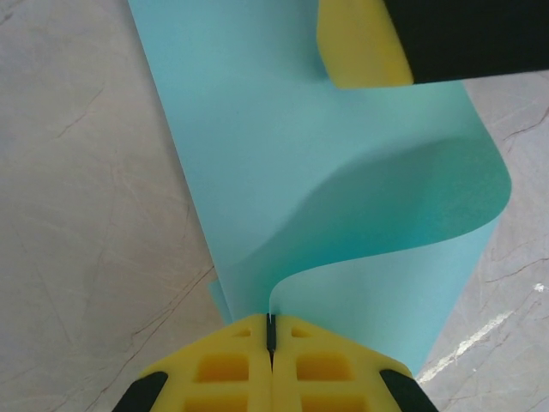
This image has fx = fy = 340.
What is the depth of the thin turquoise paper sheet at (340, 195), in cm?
11.0
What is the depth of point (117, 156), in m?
0.089
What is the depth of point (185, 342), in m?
0.098
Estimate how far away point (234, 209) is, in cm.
9.8
